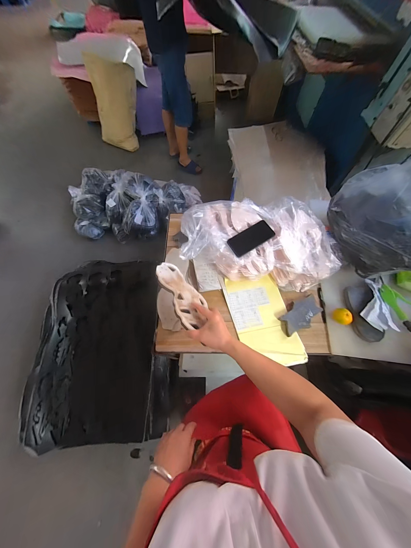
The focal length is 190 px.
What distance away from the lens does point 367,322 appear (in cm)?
63.8

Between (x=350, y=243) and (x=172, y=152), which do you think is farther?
(x=172, y=152)

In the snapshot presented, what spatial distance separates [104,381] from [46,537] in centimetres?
83.4

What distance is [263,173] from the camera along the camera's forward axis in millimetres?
1436

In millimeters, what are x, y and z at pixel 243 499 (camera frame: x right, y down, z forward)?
(45, 271, 231)

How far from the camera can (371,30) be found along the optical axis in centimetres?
102.6

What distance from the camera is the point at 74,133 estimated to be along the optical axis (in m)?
1.810

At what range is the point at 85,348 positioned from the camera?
94.1 cm

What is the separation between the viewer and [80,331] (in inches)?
38.47

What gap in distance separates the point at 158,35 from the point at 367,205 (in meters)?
1.615

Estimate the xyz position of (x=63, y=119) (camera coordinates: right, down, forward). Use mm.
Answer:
(-1316, -1431, 1782)

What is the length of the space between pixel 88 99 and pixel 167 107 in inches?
33.90

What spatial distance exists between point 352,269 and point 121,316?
41.65 inches

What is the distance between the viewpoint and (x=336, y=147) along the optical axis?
1.386m

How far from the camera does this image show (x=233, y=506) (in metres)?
0.227

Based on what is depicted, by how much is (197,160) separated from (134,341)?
1.972 m

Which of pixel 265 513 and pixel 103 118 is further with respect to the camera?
pixel 103 118

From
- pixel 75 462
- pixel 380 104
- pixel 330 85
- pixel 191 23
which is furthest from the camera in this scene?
pixel 191 23

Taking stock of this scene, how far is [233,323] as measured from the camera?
0.674m

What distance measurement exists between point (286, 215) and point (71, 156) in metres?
2.041

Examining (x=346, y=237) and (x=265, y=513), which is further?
(x=346, y=237)

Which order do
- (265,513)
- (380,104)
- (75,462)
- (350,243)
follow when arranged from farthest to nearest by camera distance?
(75,462) > (380,104) > (350,243) > (265,513)

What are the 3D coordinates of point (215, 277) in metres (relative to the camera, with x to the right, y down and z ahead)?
(0.039, 0.013, 0.738)
